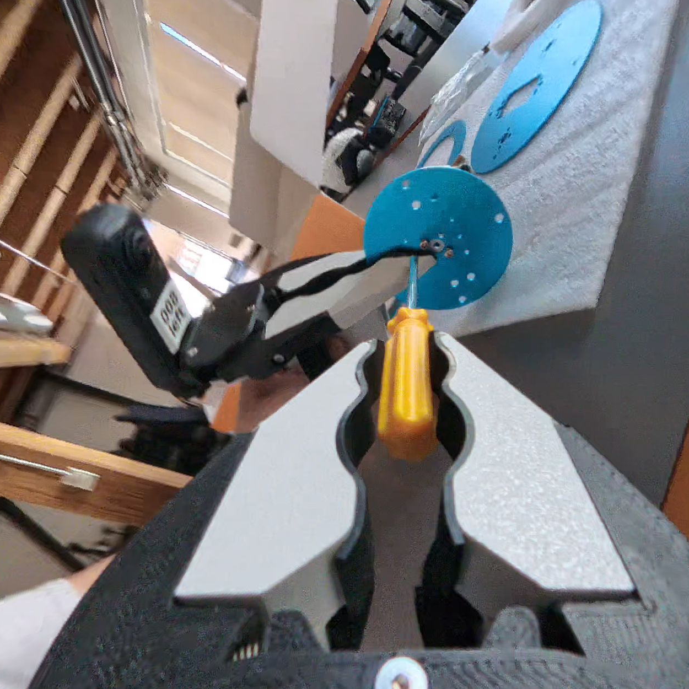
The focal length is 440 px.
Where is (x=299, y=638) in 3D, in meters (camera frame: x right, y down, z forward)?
(-0.005, 0.039, 0.056)

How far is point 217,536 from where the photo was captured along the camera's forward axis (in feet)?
0.24

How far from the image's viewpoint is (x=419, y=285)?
0.831 feet

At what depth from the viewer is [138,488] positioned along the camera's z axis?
261.5 centimetres

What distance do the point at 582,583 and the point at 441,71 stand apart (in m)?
0.70

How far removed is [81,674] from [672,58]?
27.9 centimetres

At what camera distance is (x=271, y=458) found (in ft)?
0.29

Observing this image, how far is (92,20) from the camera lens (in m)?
5.45

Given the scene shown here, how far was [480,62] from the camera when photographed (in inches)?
17.87

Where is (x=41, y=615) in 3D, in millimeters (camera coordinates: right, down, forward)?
(-238, 222, 383)

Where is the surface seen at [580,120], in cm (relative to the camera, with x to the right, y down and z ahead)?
(13.0, -11.9, 23.3)

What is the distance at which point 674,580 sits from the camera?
5.6cm

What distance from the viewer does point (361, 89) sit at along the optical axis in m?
1.96

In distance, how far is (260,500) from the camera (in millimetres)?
79
